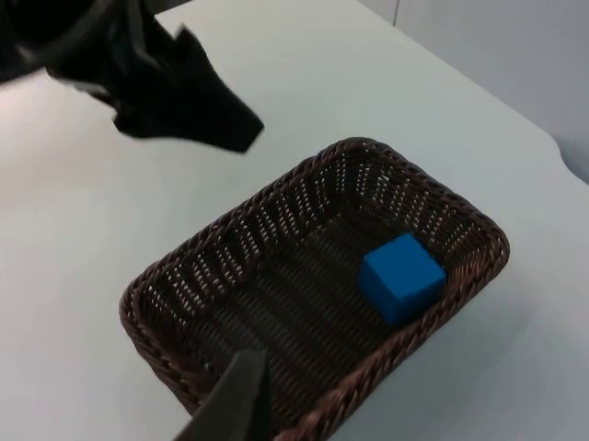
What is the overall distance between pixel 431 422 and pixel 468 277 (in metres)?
0.121

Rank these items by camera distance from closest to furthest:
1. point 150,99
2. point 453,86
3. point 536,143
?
point 150,99
point 536,143
point 453,86

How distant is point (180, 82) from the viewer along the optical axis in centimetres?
25.0

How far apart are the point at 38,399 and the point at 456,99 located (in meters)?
0.550

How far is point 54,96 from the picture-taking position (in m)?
0.671

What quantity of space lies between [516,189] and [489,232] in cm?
14.5

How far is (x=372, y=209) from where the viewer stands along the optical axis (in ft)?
1.835

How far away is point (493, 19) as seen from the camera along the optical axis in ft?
2.076

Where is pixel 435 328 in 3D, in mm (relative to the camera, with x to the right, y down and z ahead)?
(109, 71, 432)

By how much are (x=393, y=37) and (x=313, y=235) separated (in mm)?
355

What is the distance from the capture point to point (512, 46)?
0.632 meters

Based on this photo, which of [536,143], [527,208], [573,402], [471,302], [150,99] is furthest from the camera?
[536,143]

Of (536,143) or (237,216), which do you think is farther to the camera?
(536,143)

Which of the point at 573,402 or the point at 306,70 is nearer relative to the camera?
the point at 573,402

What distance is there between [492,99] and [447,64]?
79mm

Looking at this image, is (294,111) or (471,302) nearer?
(471,302)

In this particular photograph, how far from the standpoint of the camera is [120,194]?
58.6cm

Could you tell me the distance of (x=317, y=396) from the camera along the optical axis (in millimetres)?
454

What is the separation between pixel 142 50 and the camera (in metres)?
0.254

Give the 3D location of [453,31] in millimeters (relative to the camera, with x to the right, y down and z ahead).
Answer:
(194, -250, 689)

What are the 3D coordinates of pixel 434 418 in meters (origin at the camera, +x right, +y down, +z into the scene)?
(0.114, 0.148, 0.456)

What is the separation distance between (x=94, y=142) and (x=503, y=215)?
448 millimetres

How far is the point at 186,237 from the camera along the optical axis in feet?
1.820
